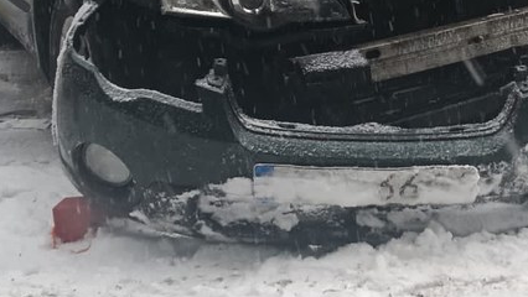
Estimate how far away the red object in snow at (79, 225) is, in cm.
375.4
